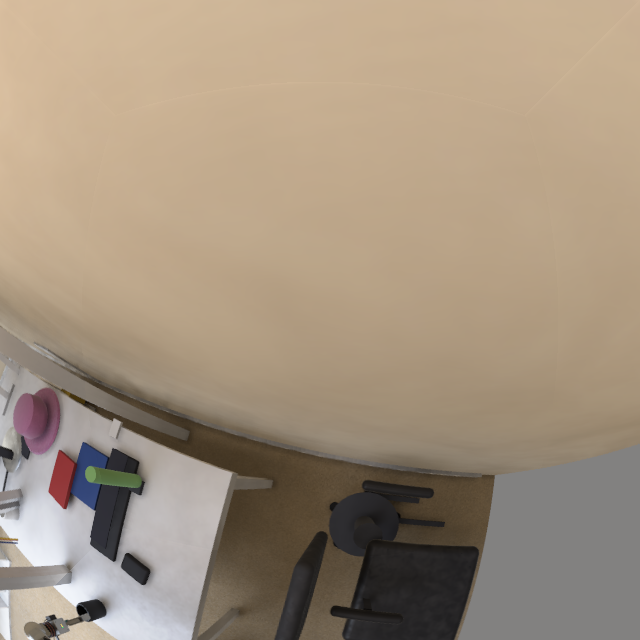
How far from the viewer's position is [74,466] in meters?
0.913

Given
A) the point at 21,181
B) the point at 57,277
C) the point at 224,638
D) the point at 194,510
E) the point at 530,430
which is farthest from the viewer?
the point at 224,638

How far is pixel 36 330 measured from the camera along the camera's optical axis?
0.914m

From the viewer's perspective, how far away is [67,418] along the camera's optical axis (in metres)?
1.074

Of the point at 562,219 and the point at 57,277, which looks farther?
the point at 57,277

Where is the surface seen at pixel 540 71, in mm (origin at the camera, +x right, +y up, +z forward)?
(79, 89, 61)

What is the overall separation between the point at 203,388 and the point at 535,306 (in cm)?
69.6

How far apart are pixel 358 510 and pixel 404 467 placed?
341mm

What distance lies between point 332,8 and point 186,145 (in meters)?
0.098

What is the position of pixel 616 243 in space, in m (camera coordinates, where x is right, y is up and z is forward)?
(0.164, 0.042, 0.106)

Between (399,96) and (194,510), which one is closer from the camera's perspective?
(399,96)

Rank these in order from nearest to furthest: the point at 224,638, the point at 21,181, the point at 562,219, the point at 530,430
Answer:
the point at 562,219 → the point at 21,181 → the point at 530,430 → the point at 224,638

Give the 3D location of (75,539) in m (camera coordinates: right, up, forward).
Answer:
(-1.083, -0.972, 0.772)

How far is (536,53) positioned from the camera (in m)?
0.056

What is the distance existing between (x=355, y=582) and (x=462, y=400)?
5.214 feet

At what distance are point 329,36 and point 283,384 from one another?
44.5cm

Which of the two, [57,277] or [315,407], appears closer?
[57,277]

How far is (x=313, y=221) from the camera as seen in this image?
162 mm

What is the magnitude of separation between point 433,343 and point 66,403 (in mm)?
1676

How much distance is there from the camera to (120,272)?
265mm

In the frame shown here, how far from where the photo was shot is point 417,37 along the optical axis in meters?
0.068

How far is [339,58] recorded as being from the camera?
0.082m

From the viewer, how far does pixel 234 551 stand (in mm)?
1354
